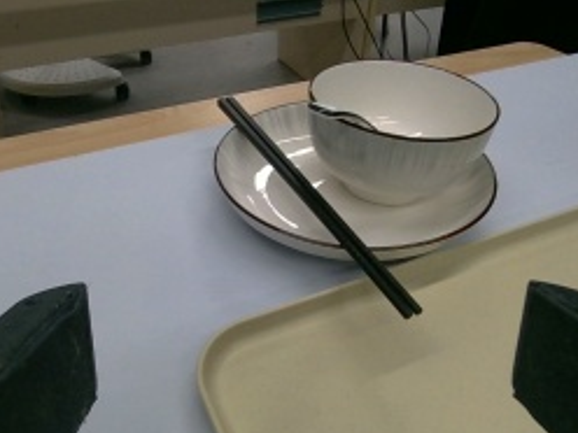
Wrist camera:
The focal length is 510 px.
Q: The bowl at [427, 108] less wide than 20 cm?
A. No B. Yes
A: B. Yes
